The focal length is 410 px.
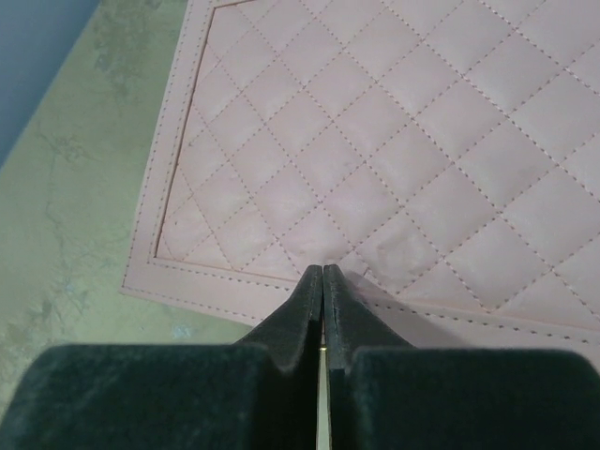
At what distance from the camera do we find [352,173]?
0.512 feet

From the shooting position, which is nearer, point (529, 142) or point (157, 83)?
point (529, 142)

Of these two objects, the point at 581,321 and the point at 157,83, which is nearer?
the point at 581,321

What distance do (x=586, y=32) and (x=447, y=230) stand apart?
0.079m

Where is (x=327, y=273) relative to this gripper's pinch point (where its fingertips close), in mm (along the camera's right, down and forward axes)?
(1, -2, -18)

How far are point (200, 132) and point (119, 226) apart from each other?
20.5cm

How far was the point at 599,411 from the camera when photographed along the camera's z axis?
2.9 centimetres

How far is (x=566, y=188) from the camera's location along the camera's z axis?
120mm

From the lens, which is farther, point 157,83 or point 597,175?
point 157,83

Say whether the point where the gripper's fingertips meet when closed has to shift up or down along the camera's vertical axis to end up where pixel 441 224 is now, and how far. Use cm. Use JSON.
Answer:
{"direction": "up", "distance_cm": 1.8}

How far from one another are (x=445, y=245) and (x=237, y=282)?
0.084 m

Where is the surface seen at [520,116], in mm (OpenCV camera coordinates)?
(73, -36, 131)

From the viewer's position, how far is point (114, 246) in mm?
363

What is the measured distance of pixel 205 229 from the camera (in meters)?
0.184

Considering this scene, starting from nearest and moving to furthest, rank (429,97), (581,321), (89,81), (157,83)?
(581,321), (429,97), (157,83), (89,81)

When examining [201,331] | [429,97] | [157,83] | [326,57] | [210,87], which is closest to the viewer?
[429,97]

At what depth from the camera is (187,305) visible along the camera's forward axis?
17.9cm

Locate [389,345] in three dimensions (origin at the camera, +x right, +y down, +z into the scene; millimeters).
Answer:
(17, 24, 78)

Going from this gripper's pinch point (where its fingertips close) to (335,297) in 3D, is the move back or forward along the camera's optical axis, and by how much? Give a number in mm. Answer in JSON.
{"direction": "back", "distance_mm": 42}

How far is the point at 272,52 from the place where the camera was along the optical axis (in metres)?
0.188

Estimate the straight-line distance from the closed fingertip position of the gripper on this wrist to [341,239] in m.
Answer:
0.015

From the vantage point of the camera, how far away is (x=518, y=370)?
3.1cm

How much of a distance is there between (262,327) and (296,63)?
131mm

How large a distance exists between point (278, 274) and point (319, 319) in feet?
0.226

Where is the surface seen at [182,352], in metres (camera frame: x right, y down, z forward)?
(-0.010, 0.011, 0.034)

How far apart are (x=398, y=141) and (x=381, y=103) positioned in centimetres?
1.8

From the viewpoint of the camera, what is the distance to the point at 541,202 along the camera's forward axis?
122 millimetres
